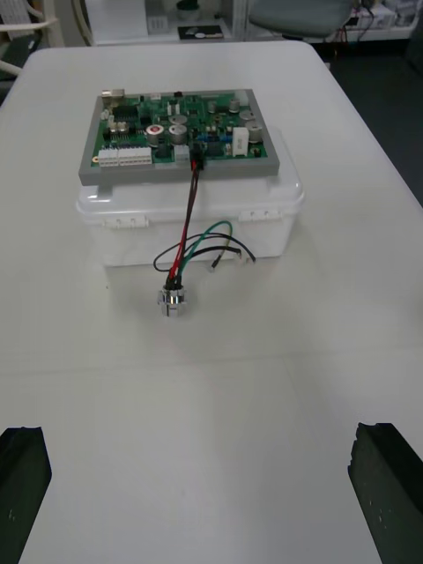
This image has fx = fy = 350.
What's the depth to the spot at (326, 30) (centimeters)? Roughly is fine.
Roughly 185 cm from the viewpoint.

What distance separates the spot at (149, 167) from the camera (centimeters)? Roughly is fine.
Maybe 33 cm.

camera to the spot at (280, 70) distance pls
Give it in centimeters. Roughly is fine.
I'd estimate 84 cm.

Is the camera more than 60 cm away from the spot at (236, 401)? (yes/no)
No

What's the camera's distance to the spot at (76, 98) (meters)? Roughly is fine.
0.74 m or so.

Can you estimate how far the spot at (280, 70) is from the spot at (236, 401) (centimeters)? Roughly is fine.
Close to 82 cm.

